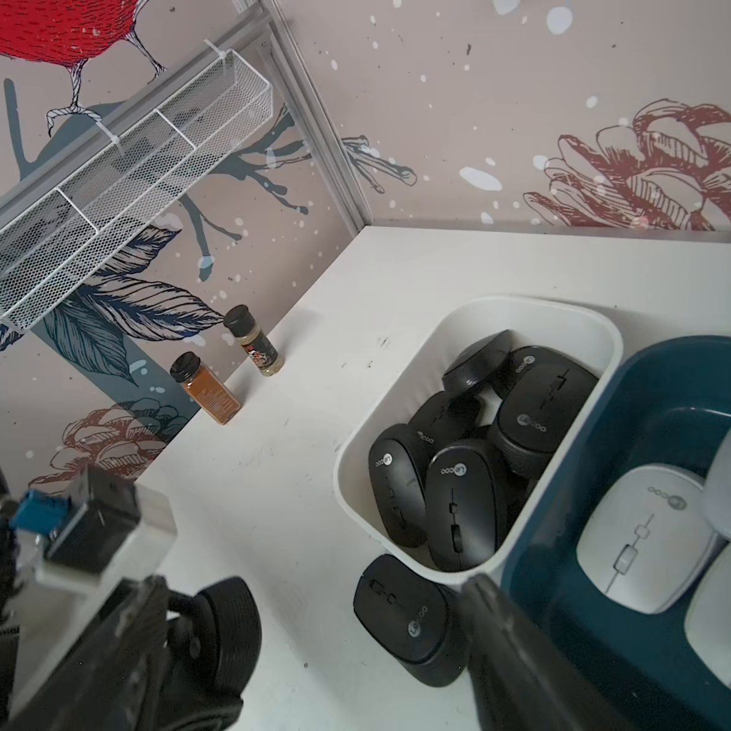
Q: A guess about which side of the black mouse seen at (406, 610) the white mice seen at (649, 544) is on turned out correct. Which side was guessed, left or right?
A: right
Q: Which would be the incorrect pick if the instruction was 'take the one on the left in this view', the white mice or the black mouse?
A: the white mice
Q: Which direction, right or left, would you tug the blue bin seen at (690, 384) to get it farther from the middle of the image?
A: right
